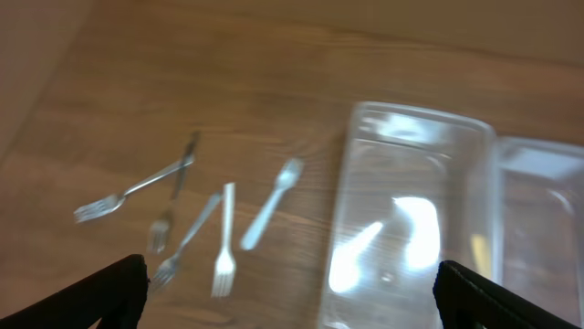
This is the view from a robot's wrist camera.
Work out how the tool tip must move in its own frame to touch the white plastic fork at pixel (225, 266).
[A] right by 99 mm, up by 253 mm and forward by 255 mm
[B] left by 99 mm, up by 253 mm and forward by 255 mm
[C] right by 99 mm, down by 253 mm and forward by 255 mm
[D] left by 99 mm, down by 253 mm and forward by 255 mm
D
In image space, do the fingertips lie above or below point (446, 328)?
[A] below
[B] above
B
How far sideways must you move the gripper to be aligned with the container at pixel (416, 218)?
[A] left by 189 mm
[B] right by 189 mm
B
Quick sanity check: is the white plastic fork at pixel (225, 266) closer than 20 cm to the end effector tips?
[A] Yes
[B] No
B
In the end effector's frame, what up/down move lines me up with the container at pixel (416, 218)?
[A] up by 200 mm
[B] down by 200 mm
B
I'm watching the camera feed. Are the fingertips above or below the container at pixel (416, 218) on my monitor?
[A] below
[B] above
A
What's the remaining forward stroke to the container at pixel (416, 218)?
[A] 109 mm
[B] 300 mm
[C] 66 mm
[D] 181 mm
B
